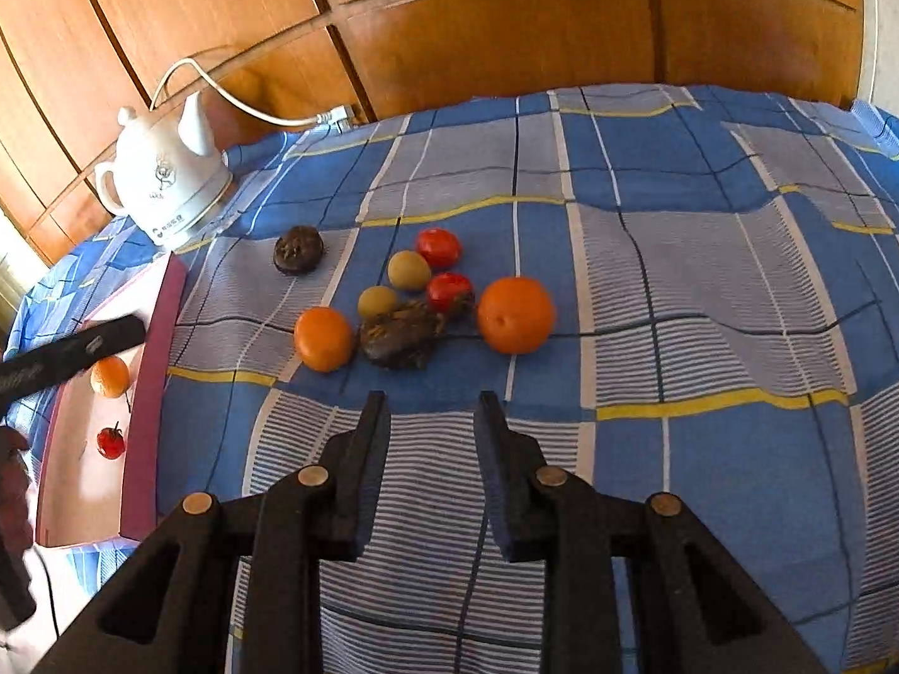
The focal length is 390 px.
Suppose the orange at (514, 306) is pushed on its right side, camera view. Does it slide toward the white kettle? Yes.
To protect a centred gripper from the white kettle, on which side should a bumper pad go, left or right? Left.
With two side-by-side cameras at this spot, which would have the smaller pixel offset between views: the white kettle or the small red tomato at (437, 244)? The white kettle.
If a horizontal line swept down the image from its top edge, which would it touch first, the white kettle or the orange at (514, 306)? The white kettle.
